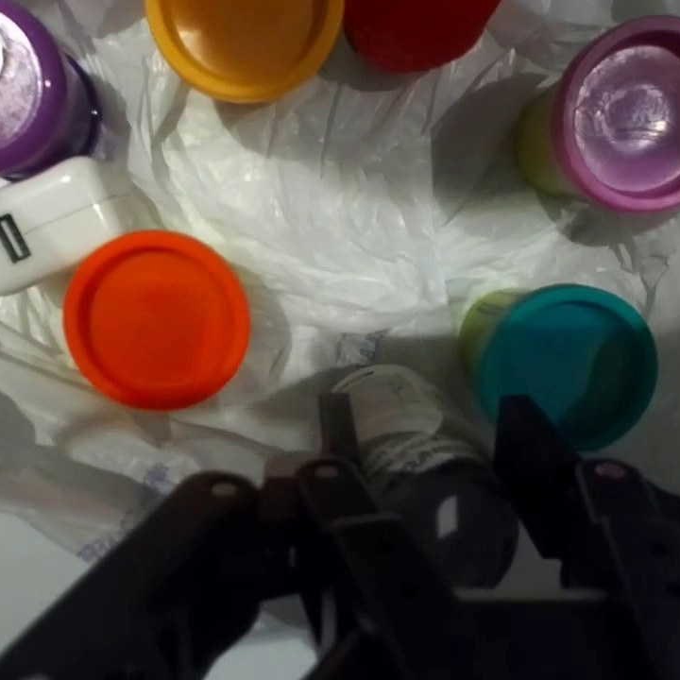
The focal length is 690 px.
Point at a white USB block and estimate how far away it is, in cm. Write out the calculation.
Position in the image: (32, 228)
Edge pixels: (30, 179), (68, 269)
Apparent size = √((68 − 30)² + (269 − 179)²) = 98 px
Real size ≈ 2.6 cm
Distance from the camera = focal length × real size ÷ apparent size = 690 × 2.6 ÷ 98 = 18.3 cm
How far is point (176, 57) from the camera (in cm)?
17.6
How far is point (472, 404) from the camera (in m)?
0.239
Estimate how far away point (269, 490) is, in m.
0.128
